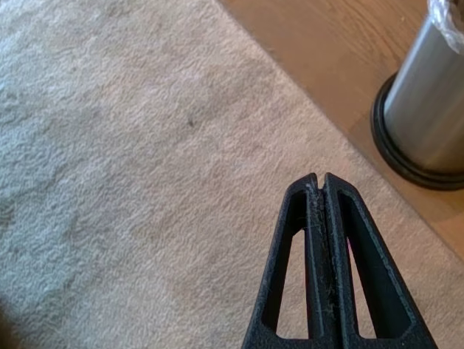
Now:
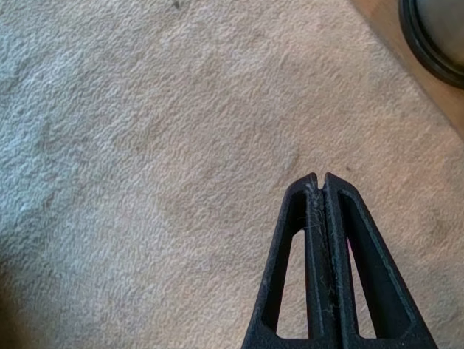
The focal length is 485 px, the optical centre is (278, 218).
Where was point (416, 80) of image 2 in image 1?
[388, 182]
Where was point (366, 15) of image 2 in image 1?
[344, 131]
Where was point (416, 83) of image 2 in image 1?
[388, 184]
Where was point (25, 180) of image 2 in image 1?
[51, 264]
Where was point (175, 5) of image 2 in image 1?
[190, 124]
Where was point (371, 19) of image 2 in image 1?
[348, 134]
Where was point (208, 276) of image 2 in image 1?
out of view
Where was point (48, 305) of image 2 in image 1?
out of view
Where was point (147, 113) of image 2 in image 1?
[162, 208]
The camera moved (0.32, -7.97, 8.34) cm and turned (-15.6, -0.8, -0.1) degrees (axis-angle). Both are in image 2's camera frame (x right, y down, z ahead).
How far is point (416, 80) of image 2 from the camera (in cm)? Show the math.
Same point in image 1: (388, 182)
Lens distortion: small
Without the rotation = (388, 182) rotated by (15.6, 0.8, 0.1) degrees = (402, 43)
Shift in y = 43 - 80 = -37 px
Pixels from centre = 43 - 218 = -175 px
Depth = (focal length * move down - pixels from centre * move ahead) / shift = (485 * (-7.97) - (-175) * 8.34) / (-37) = (-3865.45 - (-1459.5)) / (-37) = -2405.95 / (-37) = 65.0 cm
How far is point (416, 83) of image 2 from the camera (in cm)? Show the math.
Same point in image 1: (388, 184)
Lens distortion: small
Without the rotation = (388, 184) rotated by (15.6, 0.8, 0.1) degrees = (402, 45)
Shift in y = 45 - 83 = -38 px
Pixels from centre = 45 - 218 = -173 px
Depth = (focal length * move down - pixels from centre * move ahead) / shift = (485 * (-7.97) - (-173) * 8.34) / (-38) = (-3865.45 - (-1442.82)) / (-38) = -2422.63 / (-38) = 63.8 cm
